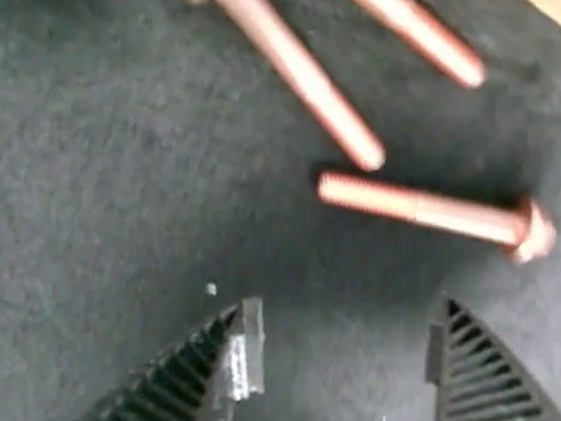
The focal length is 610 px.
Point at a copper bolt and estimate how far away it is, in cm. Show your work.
Position in the image: (525, 231)
Endpoints: (338, 205), (554, 234)
Size in the image = sqrt((554 - 338)**2 + (234 - 205)**2) = 218 px
Actual size ~ 6.6 cm
Distance = focal length * actual size / size in the image = 610 * 6.6 / 218 = 18.5 cm
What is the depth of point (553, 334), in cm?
20.0
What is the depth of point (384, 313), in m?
0.20
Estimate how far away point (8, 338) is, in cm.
19.4
